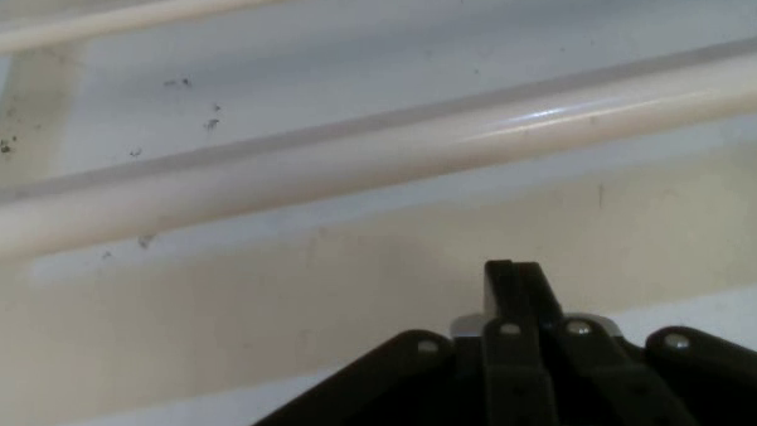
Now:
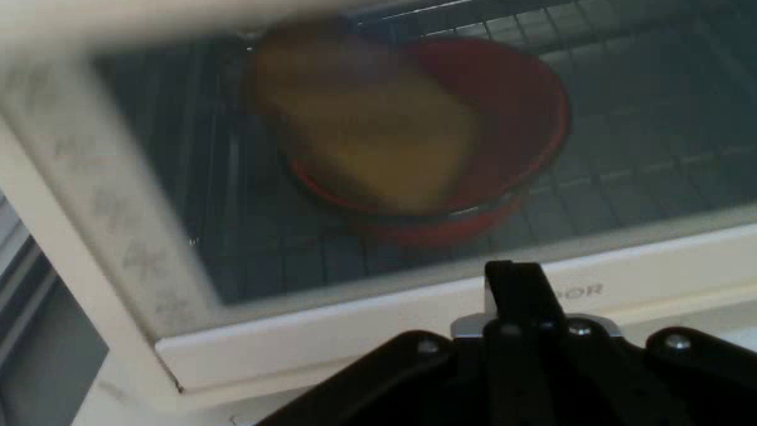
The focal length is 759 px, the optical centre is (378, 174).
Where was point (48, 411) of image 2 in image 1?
out of view
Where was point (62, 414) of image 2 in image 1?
out of view
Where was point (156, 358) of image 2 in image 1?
out of view
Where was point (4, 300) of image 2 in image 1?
out of view
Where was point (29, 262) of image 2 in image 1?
out of view
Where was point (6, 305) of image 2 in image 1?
out of view
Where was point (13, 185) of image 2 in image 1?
out of view
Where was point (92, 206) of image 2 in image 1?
out of view
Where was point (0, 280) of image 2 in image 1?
out of view
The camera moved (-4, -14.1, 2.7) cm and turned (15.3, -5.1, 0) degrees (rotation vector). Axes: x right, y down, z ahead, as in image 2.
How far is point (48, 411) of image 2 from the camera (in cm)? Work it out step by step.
In image 1: out of view, so can't triangulate
Estimated depth ≈ 46.5 cm
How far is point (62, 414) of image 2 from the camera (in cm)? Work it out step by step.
In image 1: out of view, so can't triangulate
Estimated depth ≈ 46.1 cm
